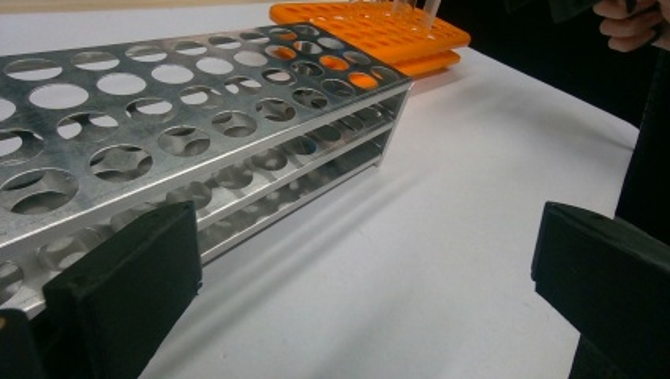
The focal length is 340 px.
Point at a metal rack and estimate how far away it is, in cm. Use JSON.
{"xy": [231, 122], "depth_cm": 15.1}
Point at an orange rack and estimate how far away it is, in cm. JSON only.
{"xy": [387, 35], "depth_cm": 36.4}
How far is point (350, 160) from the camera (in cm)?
24.2
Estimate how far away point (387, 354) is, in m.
0.167
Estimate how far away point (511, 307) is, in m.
0.205
